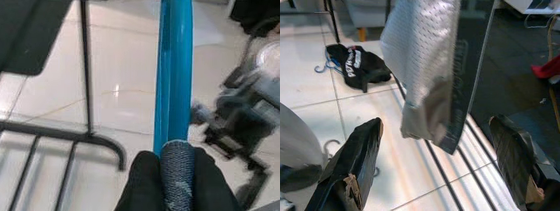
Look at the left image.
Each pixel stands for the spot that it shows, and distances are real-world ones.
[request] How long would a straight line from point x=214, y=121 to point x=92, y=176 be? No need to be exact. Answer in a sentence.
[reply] A straight line from point x=214, y=121 to point x=92, y=176 would be 729 mm long.
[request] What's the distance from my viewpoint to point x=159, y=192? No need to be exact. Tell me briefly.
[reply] The range from the camera to point x=159, y=192 is 81 mm.
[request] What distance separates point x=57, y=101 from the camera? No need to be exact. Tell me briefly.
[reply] The distance between the lens and point x=57, y=101 is 1140 mm.
